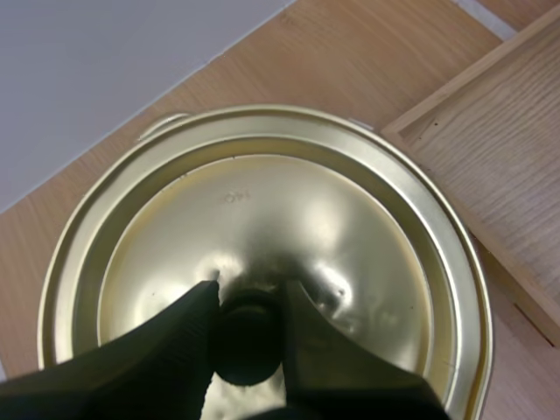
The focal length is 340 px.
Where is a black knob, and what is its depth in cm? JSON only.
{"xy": [247, 340], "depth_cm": 10.9}
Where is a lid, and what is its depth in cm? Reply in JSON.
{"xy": [297, 210], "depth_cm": 13.9}
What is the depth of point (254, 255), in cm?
13.9
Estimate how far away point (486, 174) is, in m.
0.217
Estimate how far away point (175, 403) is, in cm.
8.4
